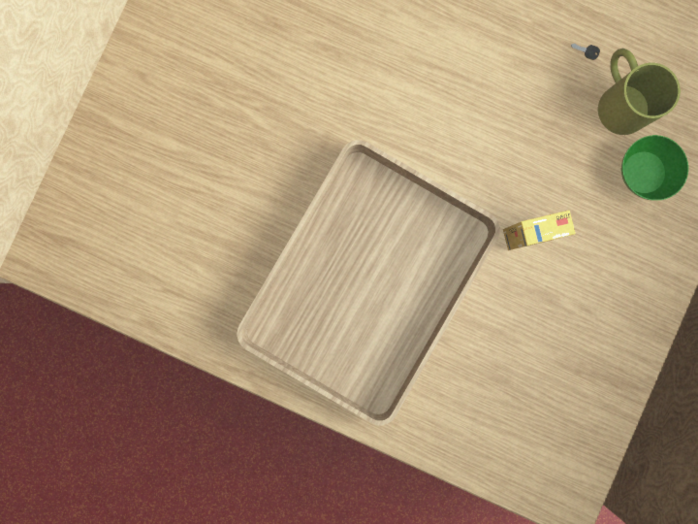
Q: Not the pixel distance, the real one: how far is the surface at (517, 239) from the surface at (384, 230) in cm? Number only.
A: 18.3
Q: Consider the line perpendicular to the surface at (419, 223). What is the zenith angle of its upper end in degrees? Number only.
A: 0
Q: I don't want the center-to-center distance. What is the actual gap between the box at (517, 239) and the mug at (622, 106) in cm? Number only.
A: 15.6
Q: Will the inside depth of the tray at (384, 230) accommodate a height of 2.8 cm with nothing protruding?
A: Yes.
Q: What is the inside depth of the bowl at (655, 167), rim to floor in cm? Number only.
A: 3.7
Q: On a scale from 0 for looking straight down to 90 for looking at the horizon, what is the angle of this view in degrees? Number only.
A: 3
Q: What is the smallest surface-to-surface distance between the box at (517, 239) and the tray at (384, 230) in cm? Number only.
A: 1.6
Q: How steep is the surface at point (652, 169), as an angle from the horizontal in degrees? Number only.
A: 0
